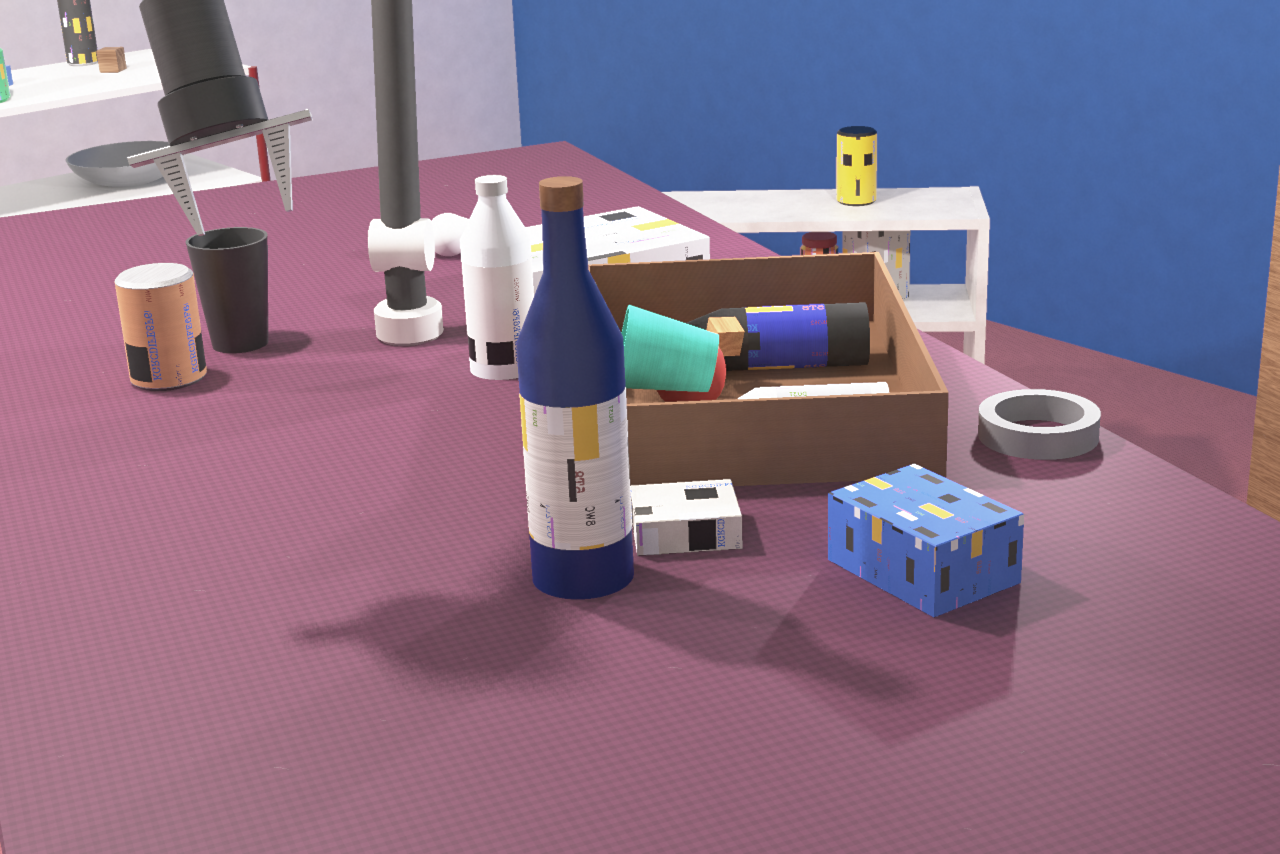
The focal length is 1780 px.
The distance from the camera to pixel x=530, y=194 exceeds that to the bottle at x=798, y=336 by 0.70 m.
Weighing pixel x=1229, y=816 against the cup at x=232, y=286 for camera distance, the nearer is pixel x=1229, y=816.
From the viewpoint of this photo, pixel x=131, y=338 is 1.71 m away.
